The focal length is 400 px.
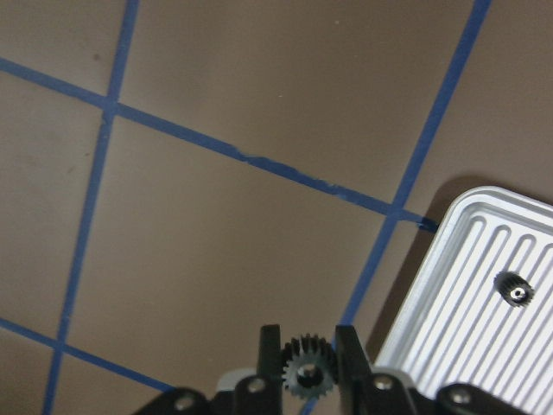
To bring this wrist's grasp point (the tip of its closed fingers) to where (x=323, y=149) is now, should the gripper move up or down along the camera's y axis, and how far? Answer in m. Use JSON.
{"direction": "up", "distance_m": 0.102}

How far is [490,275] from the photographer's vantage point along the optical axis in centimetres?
31.5

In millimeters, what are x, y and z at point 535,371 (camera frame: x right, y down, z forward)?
(213, 136, 331)

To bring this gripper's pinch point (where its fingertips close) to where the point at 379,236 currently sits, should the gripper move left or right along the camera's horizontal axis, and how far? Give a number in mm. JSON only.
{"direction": "right", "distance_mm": 69}

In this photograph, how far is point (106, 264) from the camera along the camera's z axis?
1.171 ft

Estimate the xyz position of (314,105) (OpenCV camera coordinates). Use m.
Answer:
(0.027, -0.076, 0.300)

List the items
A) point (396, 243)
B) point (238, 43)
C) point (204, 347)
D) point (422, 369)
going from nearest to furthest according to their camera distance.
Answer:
point (238, 43)
point (396, 243)
point (422, 369)
point (204, 347)

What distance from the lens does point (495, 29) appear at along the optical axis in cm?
27.2

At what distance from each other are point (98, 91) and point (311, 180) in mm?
182

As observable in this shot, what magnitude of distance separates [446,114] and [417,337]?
0.596 ft

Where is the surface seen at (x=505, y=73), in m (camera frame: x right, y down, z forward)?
(0.158, -0.093, 0.278)

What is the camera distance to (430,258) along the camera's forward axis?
0.311 meters

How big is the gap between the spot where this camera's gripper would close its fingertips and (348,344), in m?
0.025

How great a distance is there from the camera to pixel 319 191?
0.316 meters

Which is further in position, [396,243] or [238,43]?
[396,243]

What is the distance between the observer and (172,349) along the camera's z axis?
0.371 meters

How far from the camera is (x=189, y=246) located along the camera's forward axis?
34.2 cm

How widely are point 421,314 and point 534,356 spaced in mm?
99

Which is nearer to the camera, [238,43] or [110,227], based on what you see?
[238,43]

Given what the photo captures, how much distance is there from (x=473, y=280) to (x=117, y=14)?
341mm

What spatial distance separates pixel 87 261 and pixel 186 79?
0.184m

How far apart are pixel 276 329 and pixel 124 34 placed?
0.259 metres

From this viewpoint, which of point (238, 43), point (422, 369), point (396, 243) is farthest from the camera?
point (422, 369)

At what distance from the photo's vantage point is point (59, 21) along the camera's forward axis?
0.307 m

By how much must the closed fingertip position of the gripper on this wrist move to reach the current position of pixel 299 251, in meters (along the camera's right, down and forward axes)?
(0.006, -0.022, 0.171)

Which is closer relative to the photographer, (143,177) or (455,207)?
(455,207)

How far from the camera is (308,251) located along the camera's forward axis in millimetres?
330
